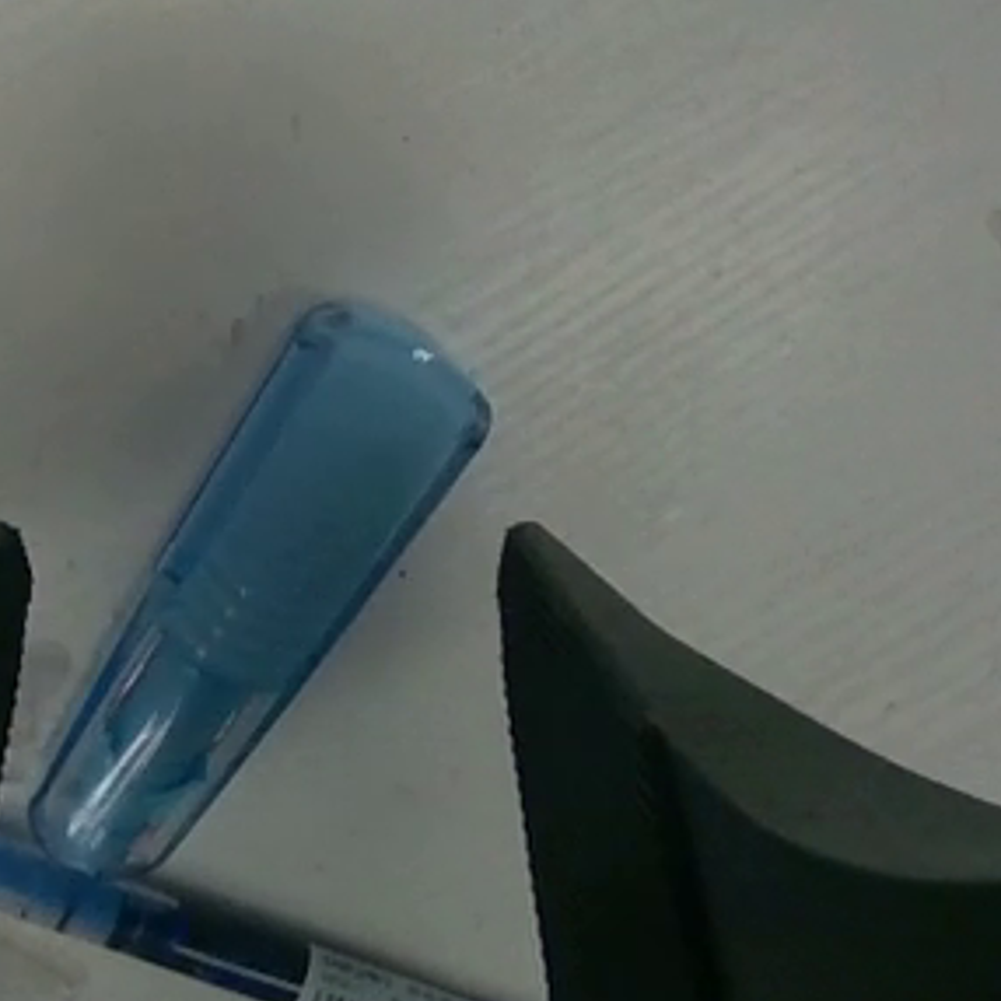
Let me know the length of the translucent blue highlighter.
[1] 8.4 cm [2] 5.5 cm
1

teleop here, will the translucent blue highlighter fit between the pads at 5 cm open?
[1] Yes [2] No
1

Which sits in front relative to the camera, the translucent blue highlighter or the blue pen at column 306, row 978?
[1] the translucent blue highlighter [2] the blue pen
1

